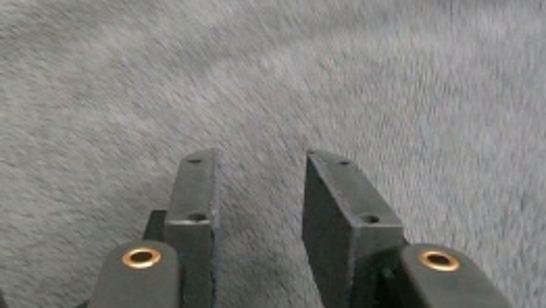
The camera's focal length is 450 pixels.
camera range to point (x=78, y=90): 160 millimeters
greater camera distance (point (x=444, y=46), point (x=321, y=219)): point (x=444, y=46)
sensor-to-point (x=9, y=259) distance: 130 millimeters
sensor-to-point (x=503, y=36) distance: 219 millimeters
